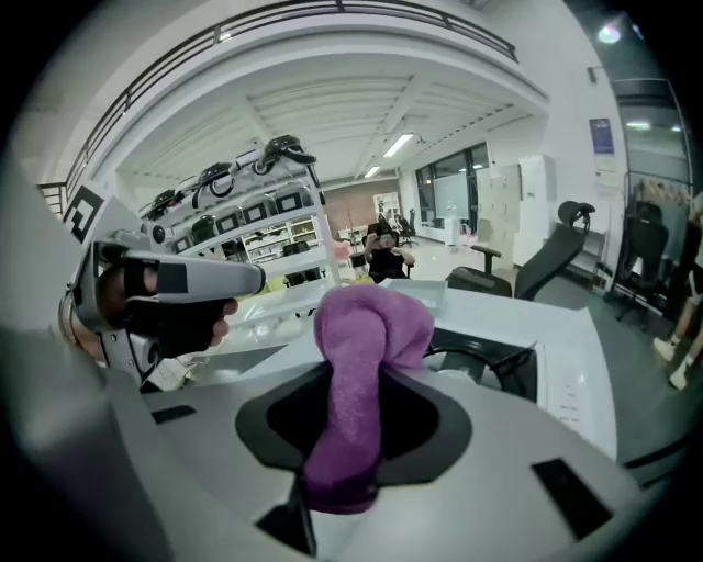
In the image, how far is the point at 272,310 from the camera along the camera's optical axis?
4.880 ft

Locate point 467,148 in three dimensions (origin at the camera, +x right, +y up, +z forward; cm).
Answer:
(260.5, 316.0, 283.4)

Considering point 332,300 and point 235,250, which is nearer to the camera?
point 332,300

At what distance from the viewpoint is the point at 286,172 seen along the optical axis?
1.351 m

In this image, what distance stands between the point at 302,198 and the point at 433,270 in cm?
260.9

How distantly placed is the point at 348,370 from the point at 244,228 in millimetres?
1445

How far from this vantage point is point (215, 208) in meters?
1.455

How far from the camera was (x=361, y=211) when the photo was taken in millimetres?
5557

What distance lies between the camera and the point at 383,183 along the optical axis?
532.1cm

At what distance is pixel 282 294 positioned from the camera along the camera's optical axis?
1.802 metres

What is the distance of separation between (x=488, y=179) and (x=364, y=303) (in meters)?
3.560

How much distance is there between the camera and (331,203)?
5.478m

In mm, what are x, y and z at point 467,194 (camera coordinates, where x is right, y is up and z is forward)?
(2766, 2198, 3418)

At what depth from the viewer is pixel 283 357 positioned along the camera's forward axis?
1.288ft

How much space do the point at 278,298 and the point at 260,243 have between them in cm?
536.1

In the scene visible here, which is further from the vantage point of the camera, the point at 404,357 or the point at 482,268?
the point at 482,268

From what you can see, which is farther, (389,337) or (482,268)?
(482,268)

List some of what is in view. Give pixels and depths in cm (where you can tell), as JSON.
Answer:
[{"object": "cloth", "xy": [357, 373], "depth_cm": 8.4}, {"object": "stove", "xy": [567, 384]}]
